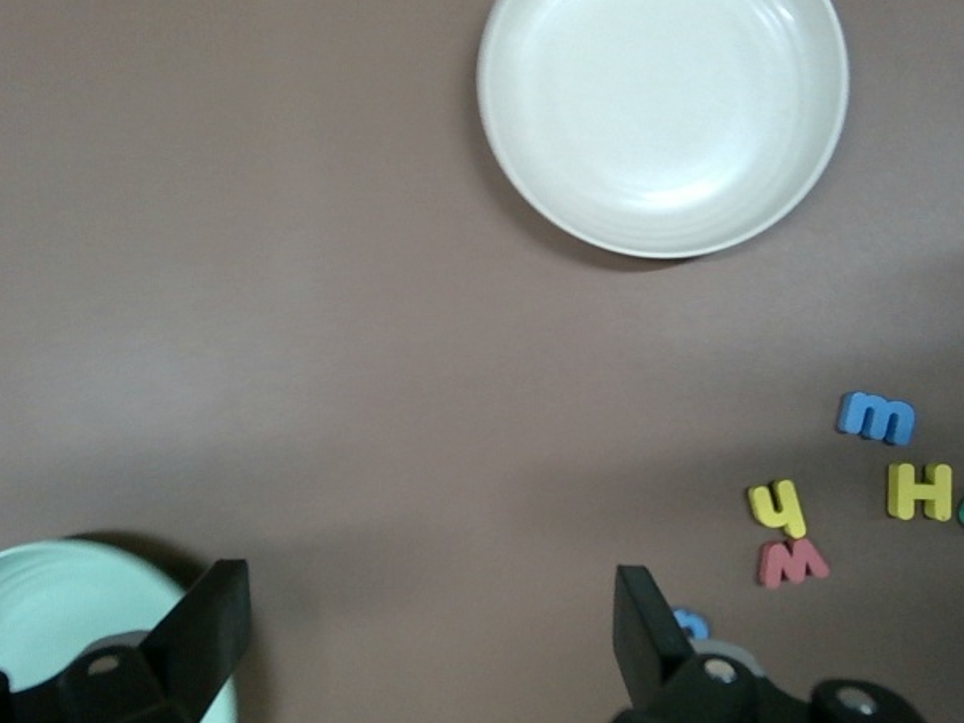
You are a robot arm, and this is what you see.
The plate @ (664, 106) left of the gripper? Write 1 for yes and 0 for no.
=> 0
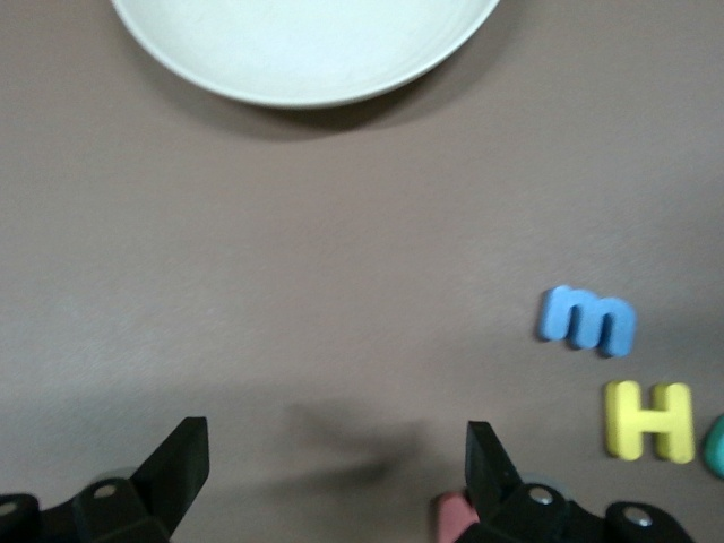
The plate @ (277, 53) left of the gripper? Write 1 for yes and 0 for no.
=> 1
